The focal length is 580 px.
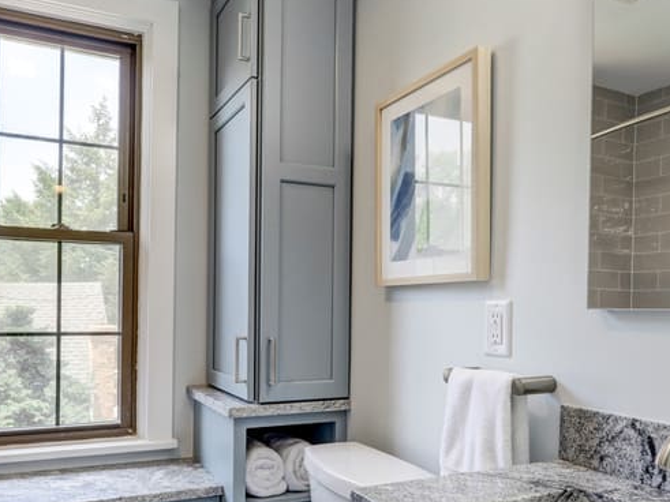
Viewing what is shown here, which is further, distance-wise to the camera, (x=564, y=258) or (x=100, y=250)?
(x=100, y=250)

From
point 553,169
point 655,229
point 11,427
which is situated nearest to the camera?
point 655,229

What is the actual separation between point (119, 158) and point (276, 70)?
72 cm

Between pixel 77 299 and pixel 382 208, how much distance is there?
1.15 meters

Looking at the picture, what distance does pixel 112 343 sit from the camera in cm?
209

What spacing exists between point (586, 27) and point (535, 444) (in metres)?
0.84

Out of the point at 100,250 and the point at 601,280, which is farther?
the point at 100,250

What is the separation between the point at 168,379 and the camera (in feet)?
6.82

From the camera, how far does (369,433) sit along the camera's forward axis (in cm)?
179

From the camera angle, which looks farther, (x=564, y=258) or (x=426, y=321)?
(x=426, y=321)

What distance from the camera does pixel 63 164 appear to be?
2.08 m

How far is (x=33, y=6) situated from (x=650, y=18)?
73.4 inches

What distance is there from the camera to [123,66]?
223 centimetres

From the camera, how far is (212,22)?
90.5 inches

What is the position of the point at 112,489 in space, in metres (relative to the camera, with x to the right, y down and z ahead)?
(-0.69, 0.74, 1.71)

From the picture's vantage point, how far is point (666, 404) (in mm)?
1015

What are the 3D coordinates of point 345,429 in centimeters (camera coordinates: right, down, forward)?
(3, 59, 189)

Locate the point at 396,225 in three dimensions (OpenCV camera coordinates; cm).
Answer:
(17, -7, 170)

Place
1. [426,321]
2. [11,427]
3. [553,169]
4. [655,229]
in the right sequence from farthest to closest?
[11,427], [426,321], [553,169], [655,229]

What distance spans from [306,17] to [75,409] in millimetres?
1556

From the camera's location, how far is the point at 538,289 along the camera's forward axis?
4.16ft

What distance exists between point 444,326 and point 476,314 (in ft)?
0.42

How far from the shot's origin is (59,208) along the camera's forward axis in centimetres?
205
